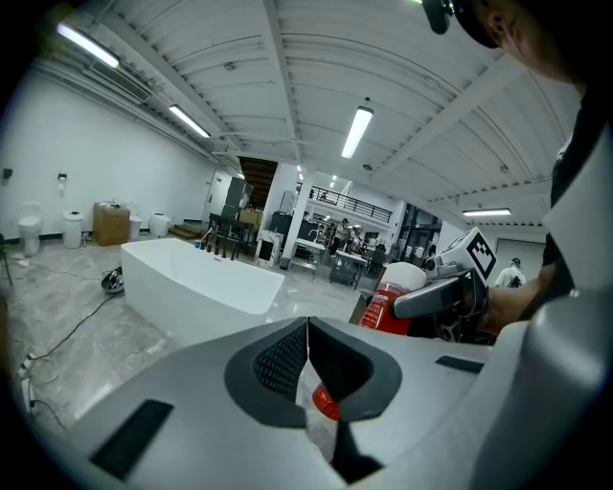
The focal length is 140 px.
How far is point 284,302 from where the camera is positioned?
198.1cm

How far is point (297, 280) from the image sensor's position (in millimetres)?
2960

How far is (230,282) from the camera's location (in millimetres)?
1381

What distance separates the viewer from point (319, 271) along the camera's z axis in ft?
12.310

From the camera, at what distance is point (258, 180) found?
4.459m

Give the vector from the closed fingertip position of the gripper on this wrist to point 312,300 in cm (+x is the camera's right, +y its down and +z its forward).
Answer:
(12.0, 84.2, 216.3)

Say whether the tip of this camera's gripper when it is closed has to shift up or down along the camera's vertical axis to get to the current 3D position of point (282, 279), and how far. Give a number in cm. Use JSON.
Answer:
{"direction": "down", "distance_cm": 26.5}

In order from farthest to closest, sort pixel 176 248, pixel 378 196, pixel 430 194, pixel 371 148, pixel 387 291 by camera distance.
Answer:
pixel 378 196 > pixel 430 194 > pixel 371 148 > pixel 176 248 > pixel 387 291

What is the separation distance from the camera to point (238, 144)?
10.289 feet

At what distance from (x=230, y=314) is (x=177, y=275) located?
4.056 feet

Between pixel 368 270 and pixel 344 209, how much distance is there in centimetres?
240.4

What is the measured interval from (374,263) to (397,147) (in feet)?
10.235

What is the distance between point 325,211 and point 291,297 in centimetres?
380.9

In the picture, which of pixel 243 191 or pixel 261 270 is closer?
pixel 261 270

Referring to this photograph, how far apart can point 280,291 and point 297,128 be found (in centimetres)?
290.7

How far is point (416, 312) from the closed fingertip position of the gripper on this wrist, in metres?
0.109

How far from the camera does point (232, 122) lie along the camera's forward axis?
7.627ft

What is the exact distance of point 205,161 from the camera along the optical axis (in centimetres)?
382.6

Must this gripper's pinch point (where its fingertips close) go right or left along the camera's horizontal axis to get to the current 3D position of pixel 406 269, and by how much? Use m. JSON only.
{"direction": "right", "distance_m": 0.122}

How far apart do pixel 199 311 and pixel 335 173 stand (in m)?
3.723

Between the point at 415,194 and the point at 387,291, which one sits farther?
the point at 415,194

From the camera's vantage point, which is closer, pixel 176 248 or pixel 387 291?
pixel 387 291

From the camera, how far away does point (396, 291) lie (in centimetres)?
15.3

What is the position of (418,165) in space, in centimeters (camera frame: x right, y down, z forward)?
(211.3, -151.9, 209.1)

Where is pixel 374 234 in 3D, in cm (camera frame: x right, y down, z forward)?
(276.7, -44.4, 538.9)

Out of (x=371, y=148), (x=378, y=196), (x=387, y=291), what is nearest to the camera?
(x=387, y=291)

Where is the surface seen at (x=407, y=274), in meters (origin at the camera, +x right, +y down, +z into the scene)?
(0.129, 0.035, 0.159)
